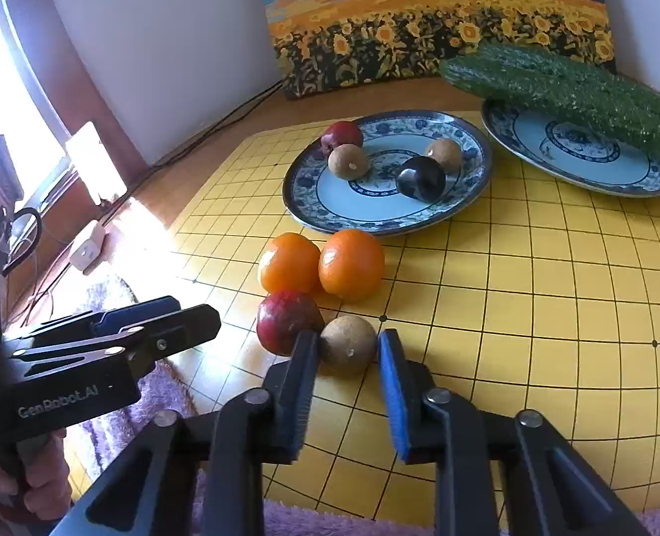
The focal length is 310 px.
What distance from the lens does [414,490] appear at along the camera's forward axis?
0.297 feet

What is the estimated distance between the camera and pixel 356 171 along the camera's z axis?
199mm

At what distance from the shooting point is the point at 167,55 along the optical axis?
0.372m

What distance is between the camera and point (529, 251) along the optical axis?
13.5cm

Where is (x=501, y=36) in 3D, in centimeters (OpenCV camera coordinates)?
(21.0, -29.1, 25.3)

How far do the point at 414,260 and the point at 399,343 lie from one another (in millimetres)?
61

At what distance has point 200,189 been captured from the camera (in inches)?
12.01

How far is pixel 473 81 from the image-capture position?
18.9 cm

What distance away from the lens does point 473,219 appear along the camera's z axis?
159mm

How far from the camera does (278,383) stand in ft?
0.293

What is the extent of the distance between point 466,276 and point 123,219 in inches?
17.45

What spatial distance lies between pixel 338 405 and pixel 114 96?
587 millimetres

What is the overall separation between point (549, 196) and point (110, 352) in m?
0.233

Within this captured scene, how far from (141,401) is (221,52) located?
520 millimetres

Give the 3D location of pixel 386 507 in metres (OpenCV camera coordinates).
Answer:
(0.020, 0.093, 0.090)

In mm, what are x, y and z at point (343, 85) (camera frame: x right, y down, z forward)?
(15, -253, 369)

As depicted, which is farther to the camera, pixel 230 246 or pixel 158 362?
pixel 230 246

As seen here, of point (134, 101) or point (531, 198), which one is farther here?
point (134, 101)

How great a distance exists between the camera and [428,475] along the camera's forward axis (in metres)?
0.093

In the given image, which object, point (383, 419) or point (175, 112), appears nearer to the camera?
point (383, 419)

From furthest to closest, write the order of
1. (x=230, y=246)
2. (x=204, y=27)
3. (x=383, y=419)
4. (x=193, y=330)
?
1. (x=204, y=27)
2. (x=230, y=246)
3. (x=193, y=330)
4. (x=383, y=419)

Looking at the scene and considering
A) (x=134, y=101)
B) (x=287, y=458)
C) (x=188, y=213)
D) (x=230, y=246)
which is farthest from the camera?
(x=134, y=101)

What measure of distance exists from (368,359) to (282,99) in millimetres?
443
